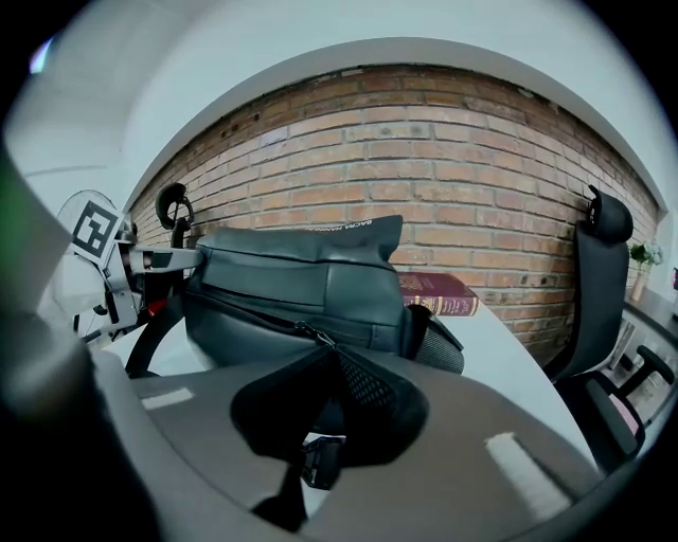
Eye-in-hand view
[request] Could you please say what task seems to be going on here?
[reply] A gripper seems to be reaching towards a dark bag on a table, perhaps to handle its zip.
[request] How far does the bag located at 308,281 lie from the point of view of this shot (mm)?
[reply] 129 mm
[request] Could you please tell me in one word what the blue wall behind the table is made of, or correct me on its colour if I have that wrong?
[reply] Reddish-brown
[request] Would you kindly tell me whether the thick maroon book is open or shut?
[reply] The maroon book is shut.
